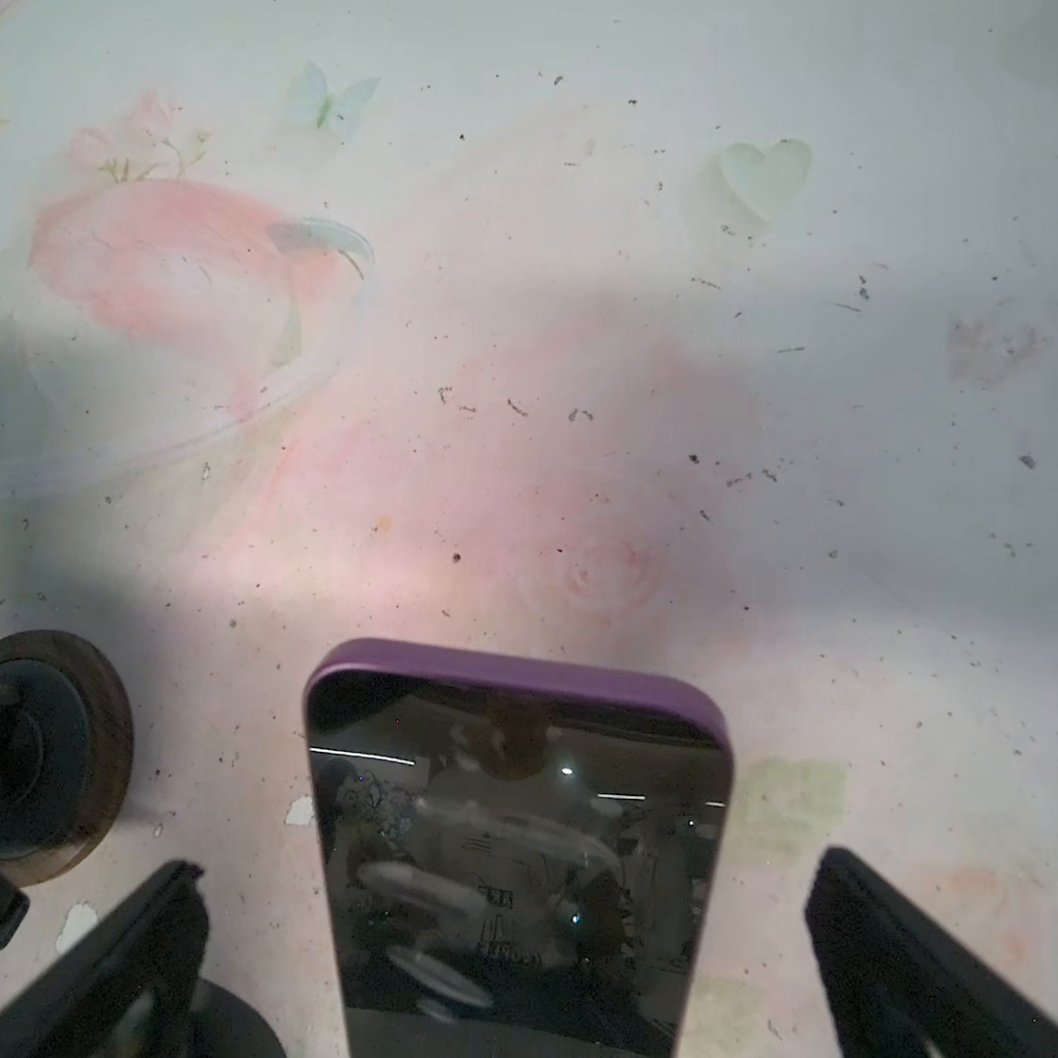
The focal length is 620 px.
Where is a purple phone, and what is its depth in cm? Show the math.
Pixel: (517, 863)
Edges: (320, 848), (719, 848)
Apparent span = 719 - 320 = 399 px
Actual span ≈ 6.5 cm
Distance from the camera = focal length × actual span / apparent span = 620 × 6.5 / 399 = 10.1 cm
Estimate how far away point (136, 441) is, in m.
0.28
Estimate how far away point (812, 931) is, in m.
0.09
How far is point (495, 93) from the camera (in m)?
0.27
